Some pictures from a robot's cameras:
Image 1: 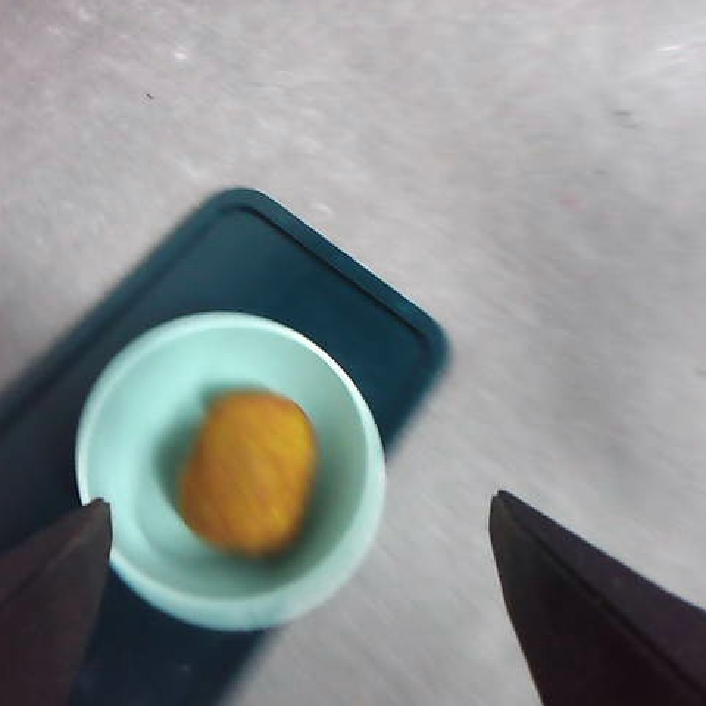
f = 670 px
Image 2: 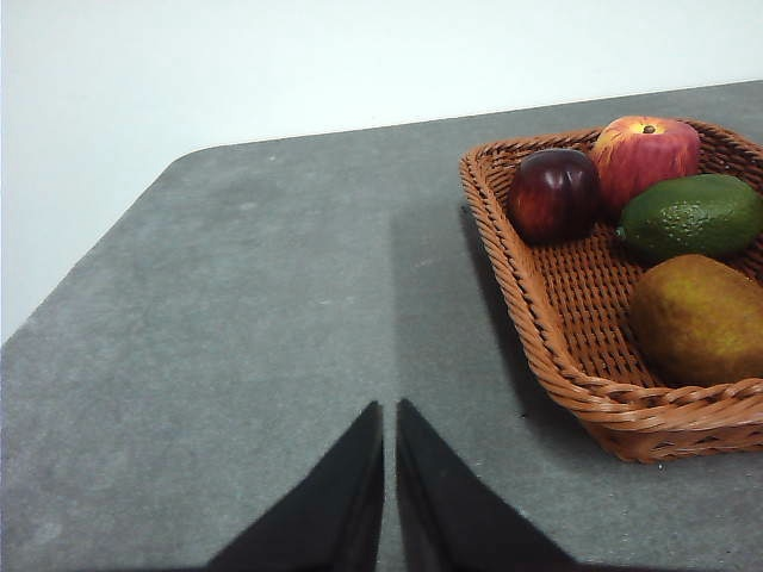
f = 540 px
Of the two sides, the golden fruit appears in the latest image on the right.
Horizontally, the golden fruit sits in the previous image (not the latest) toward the left.
